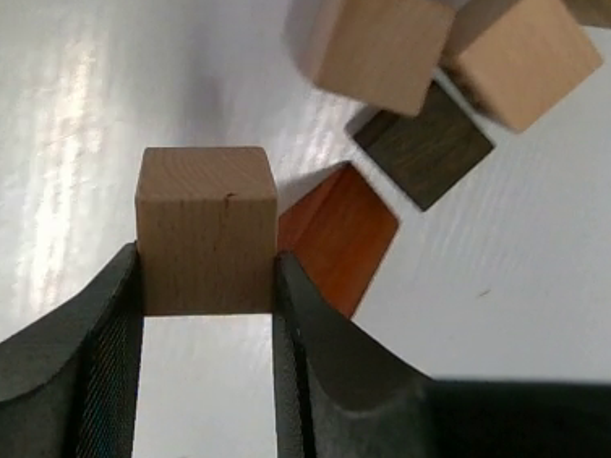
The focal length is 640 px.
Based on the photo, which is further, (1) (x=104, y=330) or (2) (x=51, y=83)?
(2) (x=51, y=83)

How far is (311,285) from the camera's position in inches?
4.66

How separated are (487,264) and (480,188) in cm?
2.8

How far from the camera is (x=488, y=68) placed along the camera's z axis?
171mm

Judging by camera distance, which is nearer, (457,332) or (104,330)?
(104,330)

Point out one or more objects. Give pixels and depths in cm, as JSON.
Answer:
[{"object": "reddish block", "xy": [339, 237], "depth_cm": 19.4}, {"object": "light tan cube", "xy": [203, 225], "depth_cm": 12.7}]

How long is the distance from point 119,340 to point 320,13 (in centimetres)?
12.1

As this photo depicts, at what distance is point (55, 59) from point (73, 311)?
0.110 m

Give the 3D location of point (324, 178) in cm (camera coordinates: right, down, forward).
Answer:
(0.6, -1.6, 20.6)

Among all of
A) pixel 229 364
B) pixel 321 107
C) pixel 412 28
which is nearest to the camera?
pixel 412 28

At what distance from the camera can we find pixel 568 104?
209 mm

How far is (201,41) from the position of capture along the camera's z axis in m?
0.184

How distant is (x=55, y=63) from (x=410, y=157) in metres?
0.110

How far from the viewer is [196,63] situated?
186 millimetres

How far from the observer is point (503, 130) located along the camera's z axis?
210 millimetres

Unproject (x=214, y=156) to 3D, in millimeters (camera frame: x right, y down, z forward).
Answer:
(-21, -17, 145)

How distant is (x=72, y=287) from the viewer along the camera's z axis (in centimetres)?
20.7

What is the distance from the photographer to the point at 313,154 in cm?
20.2
